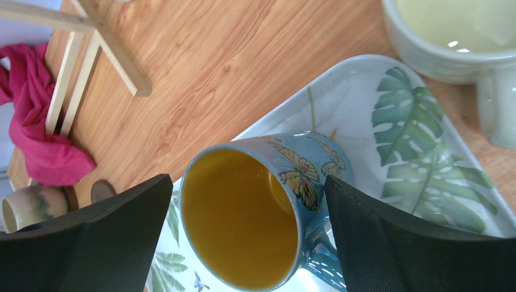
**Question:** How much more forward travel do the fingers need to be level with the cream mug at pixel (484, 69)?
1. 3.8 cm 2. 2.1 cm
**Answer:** 2.

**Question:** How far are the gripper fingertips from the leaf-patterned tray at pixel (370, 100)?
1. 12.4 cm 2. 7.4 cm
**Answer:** 1.

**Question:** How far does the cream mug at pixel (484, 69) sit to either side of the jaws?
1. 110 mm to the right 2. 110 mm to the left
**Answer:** 1.

